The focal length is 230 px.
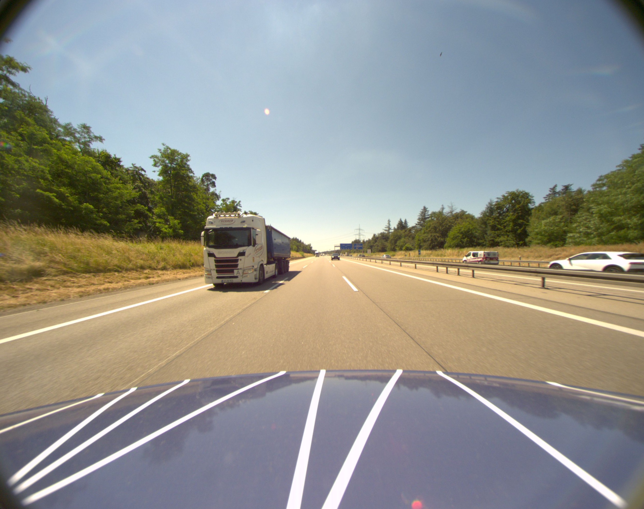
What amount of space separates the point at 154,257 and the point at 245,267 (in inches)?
442

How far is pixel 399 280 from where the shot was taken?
13208 millimetres

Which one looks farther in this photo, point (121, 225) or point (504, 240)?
point (504, 240)

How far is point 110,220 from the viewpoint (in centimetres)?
2296

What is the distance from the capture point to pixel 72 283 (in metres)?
10.5

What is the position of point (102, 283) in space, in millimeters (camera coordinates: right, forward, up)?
(-11407, 11675, -1356)

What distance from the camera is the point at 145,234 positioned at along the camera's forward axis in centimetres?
2889

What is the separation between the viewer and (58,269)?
1059 cm

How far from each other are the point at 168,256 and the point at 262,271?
12.2 metres

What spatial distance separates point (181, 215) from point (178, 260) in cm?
2099

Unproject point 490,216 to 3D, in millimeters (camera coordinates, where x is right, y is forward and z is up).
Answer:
(46406, 62937, 11172)

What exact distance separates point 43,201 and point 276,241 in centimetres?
1859

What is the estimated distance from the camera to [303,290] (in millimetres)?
10484

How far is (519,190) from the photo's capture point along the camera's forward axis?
2273 inches

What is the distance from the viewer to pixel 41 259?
34.5 ft

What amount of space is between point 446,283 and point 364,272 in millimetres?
8622

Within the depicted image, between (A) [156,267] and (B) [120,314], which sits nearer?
(B) [120,314]

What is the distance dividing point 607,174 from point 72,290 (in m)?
59.7

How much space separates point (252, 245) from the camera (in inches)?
427

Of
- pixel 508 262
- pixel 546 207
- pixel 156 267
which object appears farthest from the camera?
pixel 546 207

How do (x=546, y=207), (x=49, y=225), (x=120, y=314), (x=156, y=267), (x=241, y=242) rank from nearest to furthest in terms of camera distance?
(x=120, y=314) → (x=241, y=242) → (x=156, y=267) → (x=49, y=225) → (x=546, y=207)

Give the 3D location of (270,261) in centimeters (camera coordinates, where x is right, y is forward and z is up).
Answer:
(-341, 1469, -31)

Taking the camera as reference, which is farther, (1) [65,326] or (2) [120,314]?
(2) [120,314]
